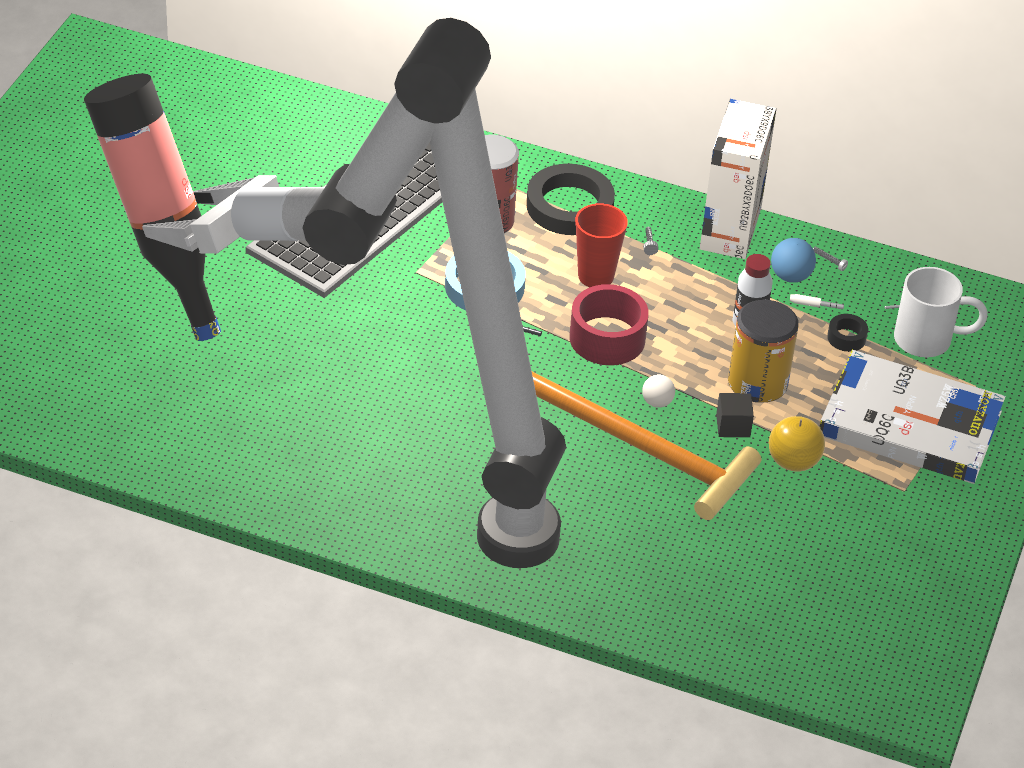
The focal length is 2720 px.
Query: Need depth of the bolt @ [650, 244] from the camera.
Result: 11.4ft
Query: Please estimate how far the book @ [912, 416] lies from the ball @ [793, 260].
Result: 0.9ft
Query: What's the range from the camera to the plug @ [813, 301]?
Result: 11.2ft
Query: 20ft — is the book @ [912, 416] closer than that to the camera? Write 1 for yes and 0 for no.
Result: 1
